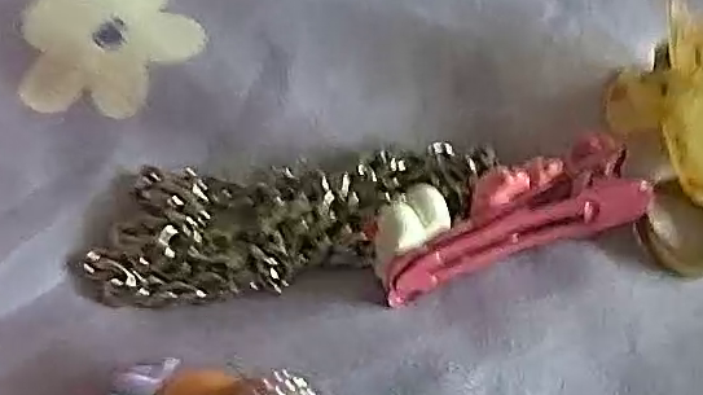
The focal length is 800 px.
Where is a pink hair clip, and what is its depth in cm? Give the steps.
Pixel: (536, 202)
Edges: (492, 170), (521, 252)
Apparent size = sqrt((521 - 492)^2 + (252 - 170)^2) = 87 px
True size ≈ 1.7 cm
Depth = focal length * true size / apparent size = 800 * 1.7 / 87 = 15.6 cm
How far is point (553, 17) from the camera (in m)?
0.177
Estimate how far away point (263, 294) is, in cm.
14.2
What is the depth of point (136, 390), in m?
0.128
